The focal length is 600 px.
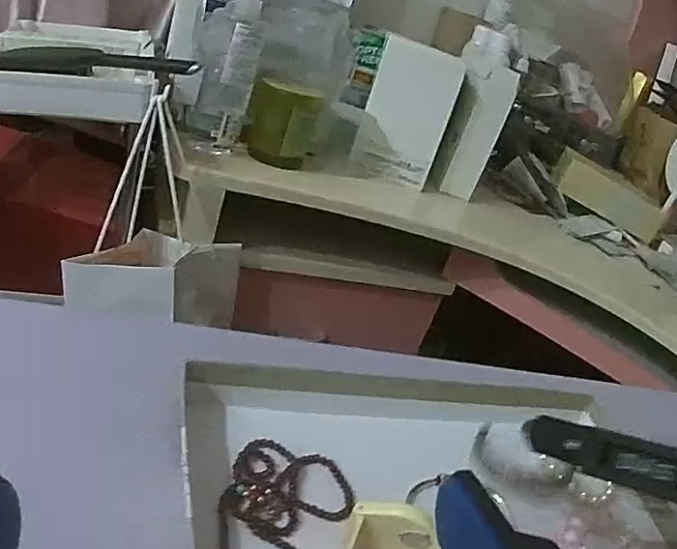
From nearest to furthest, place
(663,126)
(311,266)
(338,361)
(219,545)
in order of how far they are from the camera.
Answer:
(219,545) → (338,361) → (311,266) → (663,126)

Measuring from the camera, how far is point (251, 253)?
0.693 m

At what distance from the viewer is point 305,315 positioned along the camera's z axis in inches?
30.26

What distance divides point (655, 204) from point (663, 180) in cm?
7.4

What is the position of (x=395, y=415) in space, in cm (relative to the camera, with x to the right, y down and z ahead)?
(3.5, 8.3, 34.8)

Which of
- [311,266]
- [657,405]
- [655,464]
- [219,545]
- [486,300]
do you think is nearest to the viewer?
[655,464]

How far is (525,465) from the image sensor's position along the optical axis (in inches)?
13.74

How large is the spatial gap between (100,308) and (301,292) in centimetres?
26.4

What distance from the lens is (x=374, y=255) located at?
0.785 m

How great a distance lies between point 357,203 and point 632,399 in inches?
14.64

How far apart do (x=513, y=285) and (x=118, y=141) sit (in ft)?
1.790

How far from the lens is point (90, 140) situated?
0.733m

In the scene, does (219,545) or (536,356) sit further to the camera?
(536,356)

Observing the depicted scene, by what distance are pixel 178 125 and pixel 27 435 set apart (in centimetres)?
48.3

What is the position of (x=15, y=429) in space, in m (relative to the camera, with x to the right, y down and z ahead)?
(-0.153, 0.073, 0.247)

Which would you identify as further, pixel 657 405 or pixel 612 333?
pixel 612 333

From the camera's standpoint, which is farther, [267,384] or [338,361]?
[338,361]

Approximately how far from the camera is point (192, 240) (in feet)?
2.091

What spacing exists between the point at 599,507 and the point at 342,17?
607 millimetres

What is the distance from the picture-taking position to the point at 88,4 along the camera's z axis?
2.528 feet

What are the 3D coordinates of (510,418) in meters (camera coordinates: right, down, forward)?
(0.117, 0.093, 0.379)

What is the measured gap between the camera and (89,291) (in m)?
0.555

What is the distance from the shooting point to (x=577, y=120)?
1053mm
